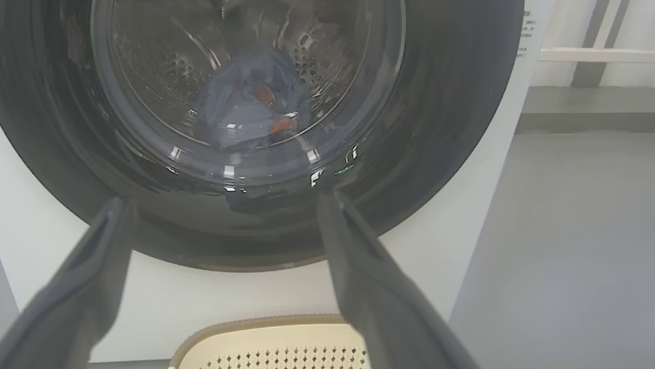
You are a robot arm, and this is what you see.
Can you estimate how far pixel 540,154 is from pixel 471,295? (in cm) 73.3 centimetres
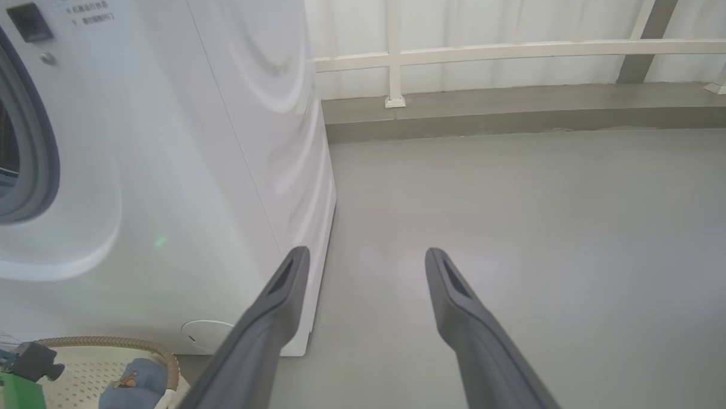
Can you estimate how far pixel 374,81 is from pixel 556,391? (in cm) 107.3 centimetres
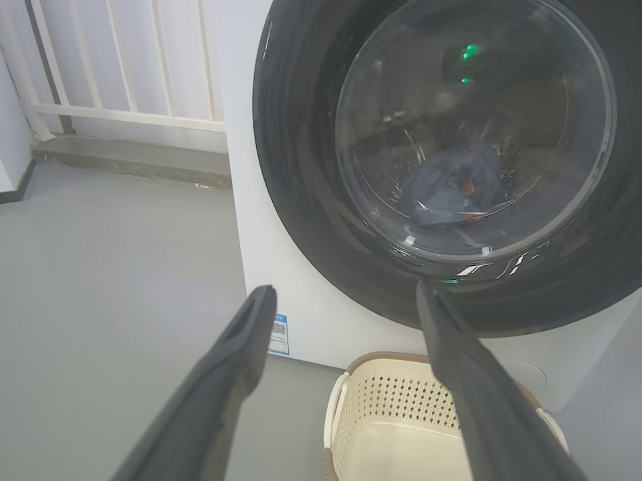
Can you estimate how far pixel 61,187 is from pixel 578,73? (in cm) 171.1 centimetres
